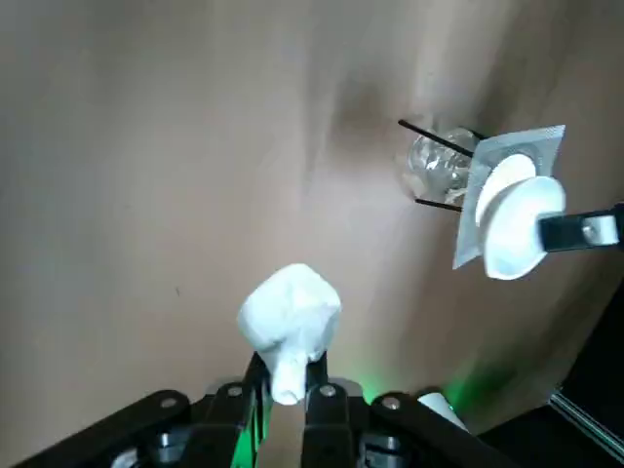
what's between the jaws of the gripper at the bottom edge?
a rounded white object with a narrow stem
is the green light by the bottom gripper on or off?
on
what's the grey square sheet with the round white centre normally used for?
spreading heat under lab vessels
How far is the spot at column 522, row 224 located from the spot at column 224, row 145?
Roughly 26.4 cm
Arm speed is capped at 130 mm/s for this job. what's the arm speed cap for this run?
130 mm/s
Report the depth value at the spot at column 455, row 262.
Roughly 35.8 cm
